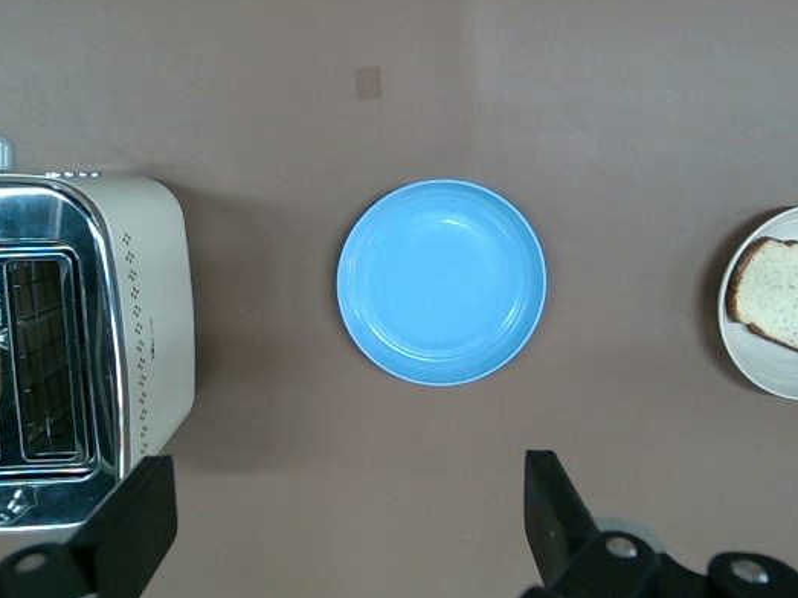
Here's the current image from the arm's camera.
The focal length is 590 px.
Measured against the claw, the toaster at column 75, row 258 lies left.
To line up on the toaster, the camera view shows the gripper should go up.
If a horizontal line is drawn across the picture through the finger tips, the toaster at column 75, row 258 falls above it.
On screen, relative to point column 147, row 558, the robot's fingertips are higher.
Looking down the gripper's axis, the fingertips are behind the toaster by 0.23 meters.
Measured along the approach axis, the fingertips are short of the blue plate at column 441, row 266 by 0.41 meters.
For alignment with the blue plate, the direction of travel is right.
